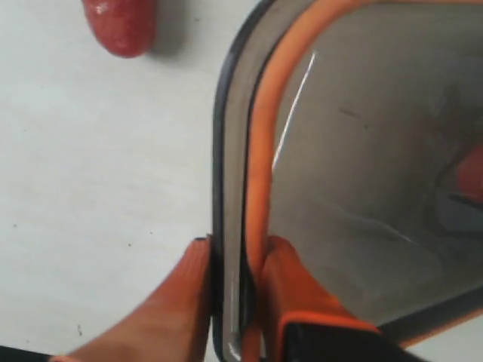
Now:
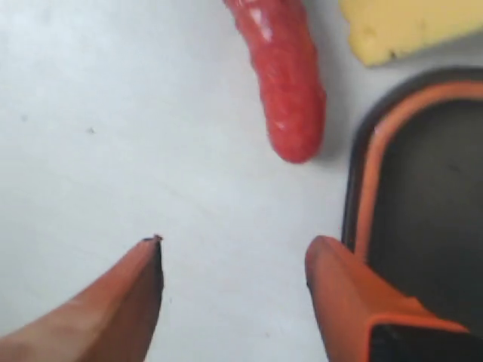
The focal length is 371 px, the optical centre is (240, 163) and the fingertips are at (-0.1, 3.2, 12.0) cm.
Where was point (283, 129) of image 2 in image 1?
[101, 14]
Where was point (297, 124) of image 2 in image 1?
[116, 7]
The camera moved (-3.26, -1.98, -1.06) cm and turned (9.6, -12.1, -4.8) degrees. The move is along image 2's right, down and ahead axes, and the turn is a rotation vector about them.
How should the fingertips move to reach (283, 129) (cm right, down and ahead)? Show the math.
In image 1: (101, 14)
Lens distortion: small
With the camera's turn undone = (101, 14) rotated by (-9.6, 12.1, 4.8) degrees = (199, 81)
Disparity in x = 199 - 283 = -84 px
Pixels from centre = 199 - 240 = -41 px
Depth = (focal length × move right - pixels from centre × move ahead) / disparity = (371 × (-3.26) - (-41) × (-1.06)) / (-84) = (-1209.46 - 43.46) / (-84) = -1252.92 / (-84) = 14.9 cm
Right of the camera = (x - centre x) × depth / focal length = (283 - 240) × 14.9 / 371 = 1.7 cm
Down from the camera = (y - centre y) × depth / focal length = (129 - 163) × 14.9 / 371 = -1.4 cm
From the fingertips = (right, down, depth) - fingertips = (1.7, -1.4, 14.9) - (-0.1, 3.2, 12.0) = (1.8, -4.6, 2.9) cm
Between the fingers? no
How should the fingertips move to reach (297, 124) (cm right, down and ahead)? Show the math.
In image 1: (116, 7)
Lens distortion: small
With the camera's turn undone = (116, 7) rotated by (-9.6, 12.1, 4.8) degrees = (212, 75)
Disparity in x = 212 - 297 = -85 px
Pixels from centre = 212 - 240 = -28 px
Depth = (focal length × move right - pixels from centre × move ahead) / disparity = (371 × (-3.26) - (-28) × (-1.06)) / (-85) = (-1209.46 - 29.68) / (-85) = -1239.14 / (-85) = 14.6 cm
Right of the camera = (x - centre x) × depth / focal length = (297 - 240) × 14.6 / 371 = 2.2 cm
Down from the camera = (y - centre y) × depth / focal length = (124 - 163) × 14.6 / 371 = -1.5 cm
From the fingertips = (right, down, depth) - fingertips = (2.2, -1.5, 14.6) - (-0.1, 3.2, 12.0) = (2.3, -4.7, 2.6) cm
Between the fingers? no
